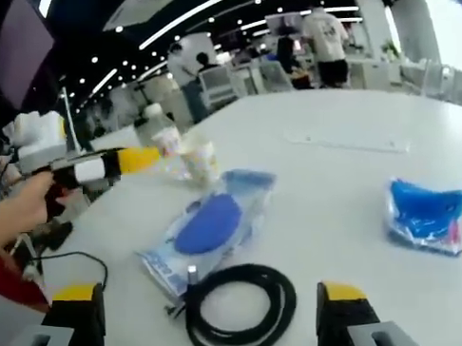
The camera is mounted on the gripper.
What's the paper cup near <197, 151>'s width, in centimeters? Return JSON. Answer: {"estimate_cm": 5.8}
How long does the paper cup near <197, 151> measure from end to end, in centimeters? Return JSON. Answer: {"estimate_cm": 10.1}
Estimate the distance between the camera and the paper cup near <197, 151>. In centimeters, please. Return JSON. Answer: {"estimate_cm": 34.3}
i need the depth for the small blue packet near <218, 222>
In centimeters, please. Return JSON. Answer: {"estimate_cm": 27.2}
